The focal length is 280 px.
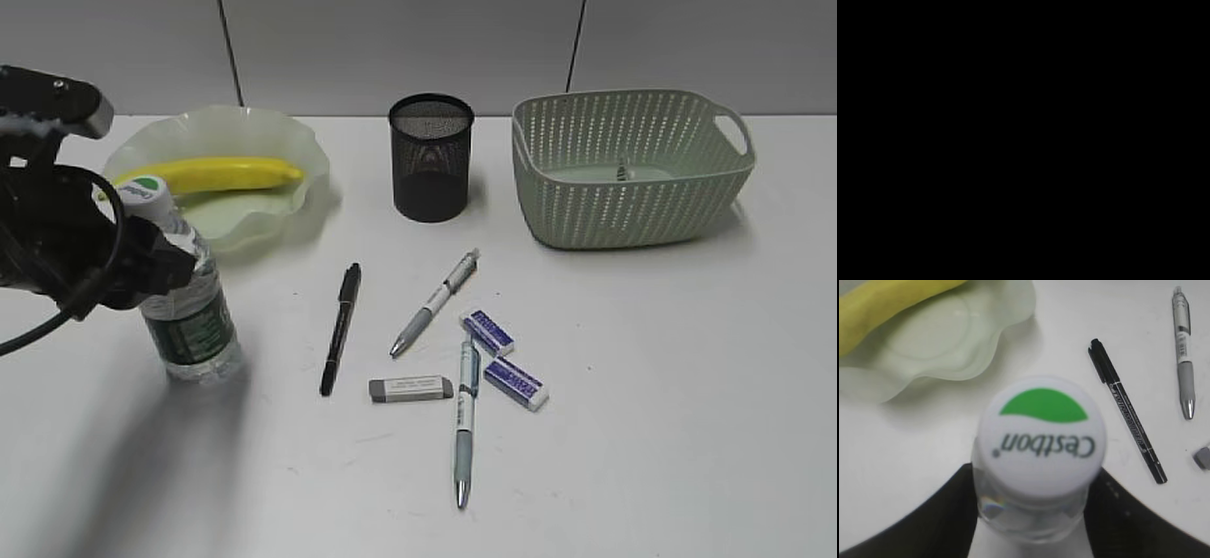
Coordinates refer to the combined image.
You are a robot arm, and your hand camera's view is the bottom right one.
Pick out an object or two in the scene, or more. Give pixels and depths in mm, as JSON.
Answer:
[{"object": "cap", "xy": [1042, 433], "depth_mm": 80}]

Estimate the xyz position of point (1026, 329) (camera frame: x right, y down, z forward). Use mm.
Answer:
(2, -75, 276)

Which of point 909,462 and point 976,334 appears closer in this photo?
point 909,462

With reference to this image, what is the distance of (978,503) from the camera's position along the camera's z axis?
111 mm

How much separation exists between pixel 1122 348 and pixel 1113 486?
0.667 feet

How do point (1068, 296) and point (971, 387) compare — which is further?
point (1068, 296)

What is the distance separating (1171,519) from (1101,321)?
185 mm

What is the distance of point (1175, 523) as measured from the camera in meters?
0.219

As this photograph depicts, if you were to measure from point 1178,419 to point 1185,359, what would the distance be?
0.198ft

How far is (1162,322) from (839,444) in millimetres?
311

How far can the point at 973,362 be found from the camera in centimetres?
24.0

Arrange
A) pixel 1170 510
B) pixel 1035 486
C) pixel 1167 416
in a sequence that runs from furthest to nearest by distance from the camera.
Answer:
1. pixel 1167 416
2. pixel 1170 510
3. pixel 1035 486

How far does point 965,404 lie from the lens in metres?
0.249

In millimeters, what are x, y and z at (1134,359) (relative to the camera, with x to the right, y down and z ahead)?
(102, -45, 267)

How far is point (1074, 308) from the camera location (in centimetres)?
28.6

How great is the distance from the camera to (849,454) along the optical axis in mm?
233

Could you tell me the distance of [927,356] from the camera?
0.261 meters

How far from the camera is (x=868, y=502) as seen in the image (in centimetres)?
22.0
